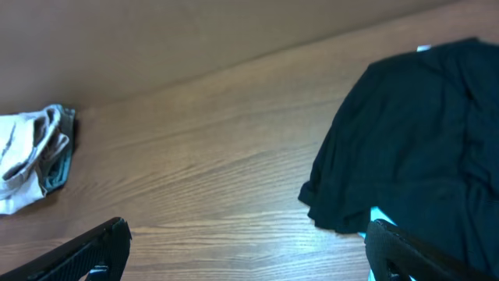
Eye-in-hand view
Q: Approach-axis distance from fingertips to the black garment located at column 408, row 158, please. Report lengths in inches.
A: ~10.7 in
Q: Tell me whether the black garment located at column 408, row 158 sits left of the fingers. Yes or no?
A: no
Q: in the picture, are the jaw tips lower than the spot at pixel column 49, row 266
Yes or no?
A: no
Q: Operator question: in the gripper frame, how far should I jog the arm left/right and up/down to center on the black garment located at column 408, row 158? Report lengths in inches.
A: right: 9.8 in, then down: 4.6 in
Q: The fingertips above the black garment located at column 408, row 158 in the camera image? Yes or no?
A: no
